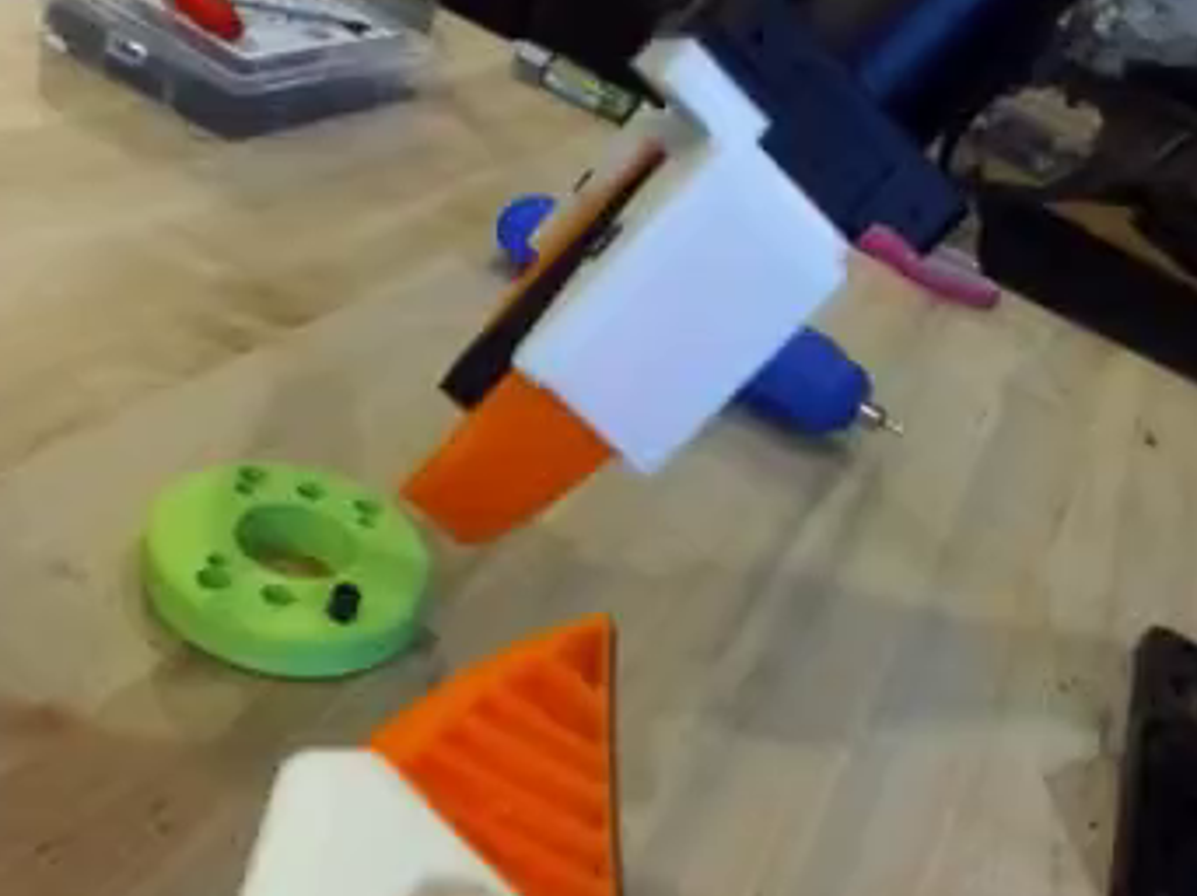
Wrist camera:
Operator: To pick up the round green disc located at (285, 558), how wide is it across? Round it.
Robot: 3 in.
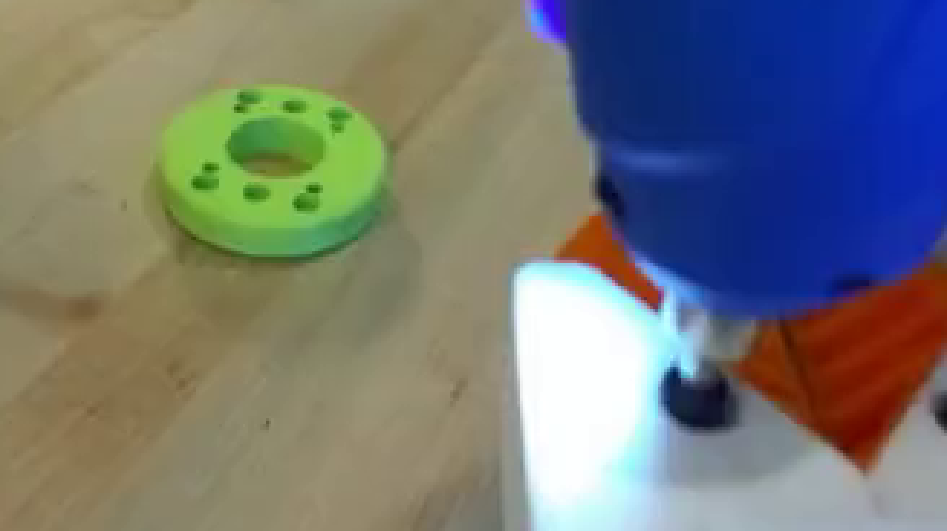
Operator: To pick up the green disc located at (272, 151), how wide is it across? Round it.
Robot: 3 in.
